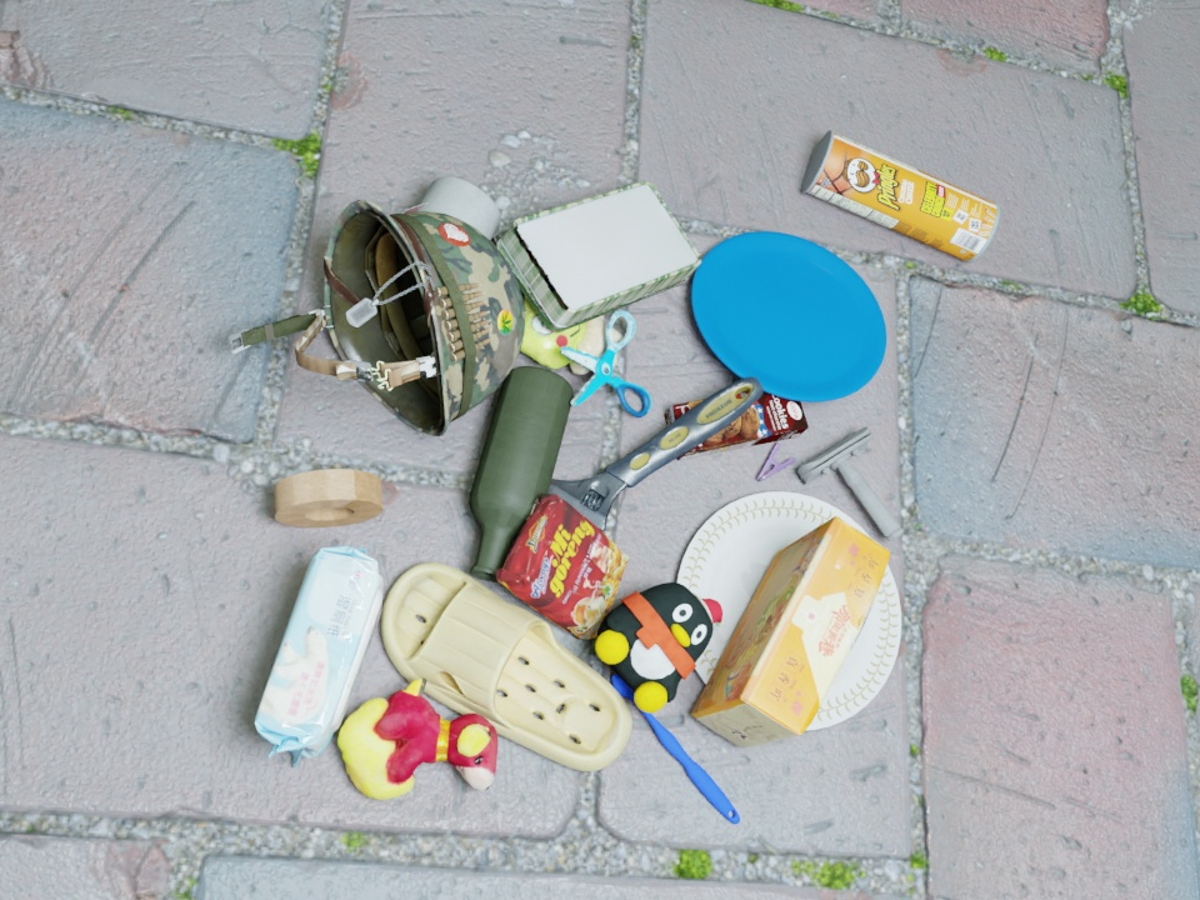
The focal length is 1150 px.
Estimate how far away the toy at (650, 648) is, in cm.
106.4
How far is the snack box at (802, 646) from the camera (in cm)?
106.1
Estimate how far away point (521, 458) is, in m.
1.058
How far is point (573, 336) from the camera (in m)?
1.151
